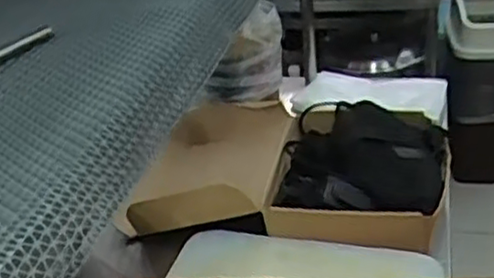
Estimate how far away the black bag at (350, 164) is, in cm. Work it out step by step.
Endpoints: (284, 148), (447, 155)
Actual span ≈ 23.8 cm
Span in the image = √((447 − 284)² + (155 − 148)²) = 163 px
Focal length ≈ 690 px
Distance = focal length × actual span / span in the image = 690 × 23.8 / 163 = 100.7 cm
